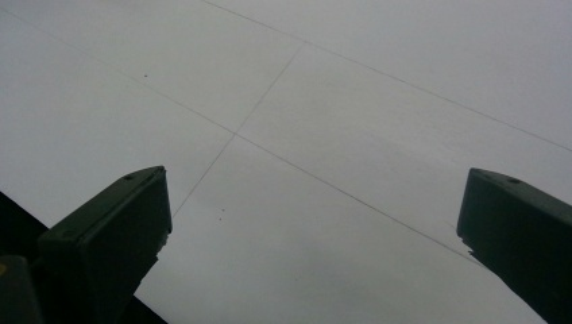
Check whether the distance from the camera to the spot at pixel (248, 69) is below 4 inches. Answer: no
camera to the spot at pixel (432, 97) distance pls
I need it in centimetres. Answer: About 20.1 centimetres from the camera.
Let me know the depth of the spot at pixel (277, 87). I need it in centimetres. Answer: That's 21.1 centimetres.
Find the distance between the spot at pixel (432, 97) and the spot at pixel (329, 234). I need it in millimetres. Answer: 119 millimetres or so.
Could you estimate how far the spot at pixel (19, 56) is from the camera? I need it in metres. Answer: It's roughly 0.235 metres from the lens.
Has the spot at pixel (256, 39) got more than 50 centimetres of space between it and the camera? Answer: no
